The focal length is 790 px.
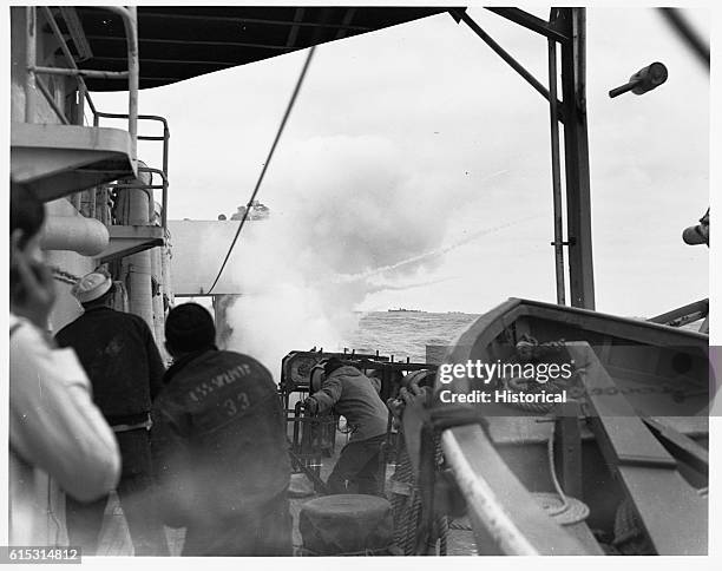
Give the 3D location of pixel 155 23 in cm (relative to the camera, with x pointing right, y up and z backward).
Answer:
(-107, 136, -412)

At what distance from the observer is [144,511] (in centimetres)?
283

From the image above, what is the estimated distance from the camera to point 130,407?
2.89 meters

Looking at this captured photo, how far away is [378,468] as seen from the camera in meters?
4.81

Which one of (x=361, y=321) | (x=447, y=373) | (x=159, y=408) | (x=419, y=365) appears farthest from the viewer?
(x=361, y=321)

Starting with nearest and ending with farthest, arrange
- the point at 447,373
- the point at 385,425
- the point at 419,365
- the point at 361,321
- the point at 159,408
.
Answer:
1. the point at 159,408
2. the point at 447,373
3. the point at 385,425
4. the point at 419,365
5. the point at 361,321

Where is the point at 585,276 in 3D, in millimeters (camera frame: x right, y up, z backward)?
(1430, 56, -5043)

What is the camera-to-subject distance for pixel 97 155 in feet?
7.82

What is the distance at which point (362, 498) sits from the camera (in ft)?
13.4

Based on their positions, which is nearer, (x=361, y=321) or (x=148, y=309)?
(x=148, y=309)

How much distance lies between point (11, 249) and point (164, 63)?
10.1 feet

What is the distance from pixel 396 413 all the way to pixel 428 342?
863 mm

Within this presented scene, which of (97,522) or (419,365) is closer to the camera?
(97,522)

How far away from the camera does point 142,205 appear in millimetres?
5348

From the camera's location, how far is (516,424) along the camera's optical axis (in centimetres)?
297

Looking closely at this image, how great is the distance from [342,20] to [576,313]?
212 cm

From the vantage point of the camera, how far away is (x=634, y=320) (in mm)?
3328

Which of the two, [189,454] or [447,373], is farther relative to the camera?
[447,373]

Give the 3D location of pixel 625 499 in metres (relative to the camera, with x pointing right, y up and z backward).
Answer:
(0.97, -0.79, -2.91)

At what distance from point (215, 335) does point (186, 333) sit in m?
0.11

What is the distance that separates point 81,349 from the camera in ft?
9.27

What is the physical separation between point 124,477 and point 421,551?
117 cm

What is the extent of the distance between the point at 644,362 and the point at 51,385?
2499mm
